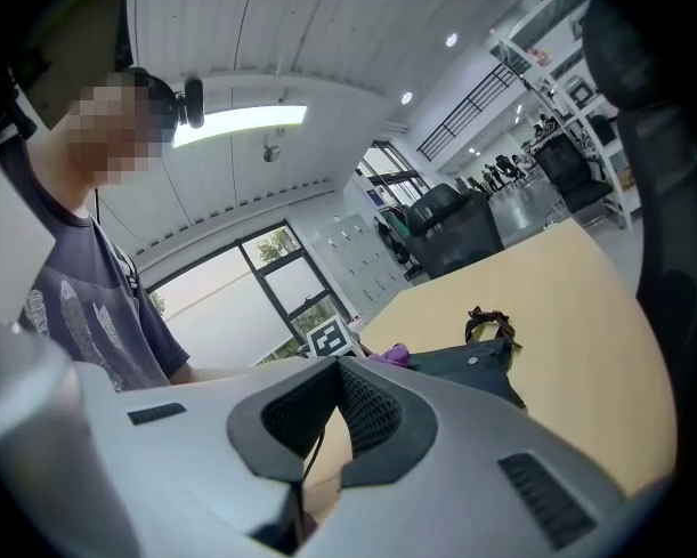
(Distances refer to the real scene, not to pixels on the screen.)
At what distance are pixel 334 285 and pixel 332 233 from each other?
0.94m

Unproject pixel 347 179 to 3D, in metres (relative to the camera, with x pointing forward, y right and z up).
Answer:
(3.092, -0.009, 1.940)

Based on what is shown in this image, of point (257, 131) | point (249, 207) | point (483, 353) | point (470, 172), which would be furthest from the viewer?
point (470, 172)

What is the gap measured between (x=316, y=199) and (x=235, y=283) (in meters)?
2.12

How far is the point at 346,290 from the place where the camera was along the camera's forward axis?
2.60 meters

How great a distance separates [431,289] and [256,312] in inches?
94.60

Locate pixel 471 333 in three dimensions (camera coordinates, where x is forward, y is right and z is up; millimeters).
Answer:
(347, 286, -127)

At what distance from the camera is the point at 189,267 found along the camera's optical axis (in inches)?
80.65

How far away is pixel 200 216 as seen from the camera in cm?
184.7

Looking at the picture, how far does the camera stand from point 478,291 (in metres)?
0.51

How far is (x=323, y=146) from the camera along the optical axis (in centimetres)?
224.0

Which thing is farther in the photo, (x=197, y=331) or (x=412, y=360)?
(x=197, y=331)

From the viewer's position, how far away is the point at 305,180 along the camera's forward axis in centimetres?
278.7

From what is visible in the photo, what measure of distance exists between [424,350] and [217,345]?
2666 mm

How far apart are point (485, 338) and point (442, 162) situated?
23.157ft

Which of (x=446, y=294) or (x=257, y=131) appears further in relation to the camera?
(x=257, y=131)

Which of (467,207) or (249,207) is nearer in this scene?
(467,207)

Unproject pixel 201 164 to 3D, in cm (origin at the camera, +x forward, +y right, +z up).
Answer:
(125.9, -154.8, 121.0)

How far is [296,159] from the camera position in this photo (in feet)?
7.10

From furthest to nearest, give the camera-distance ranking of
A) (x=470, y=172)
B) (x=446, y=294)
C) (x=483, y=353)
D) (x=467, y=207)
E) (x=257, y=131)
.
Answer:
(x=470, y=172), (x=257, y=131), (x=467, y=207), (x=446, y=294), (x=483, y=353)

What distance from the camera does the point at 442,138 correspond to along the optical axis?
15.109 feet

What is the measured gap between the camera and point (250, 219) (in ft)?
8.08

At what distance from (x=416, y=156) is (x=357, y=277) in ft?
18.68
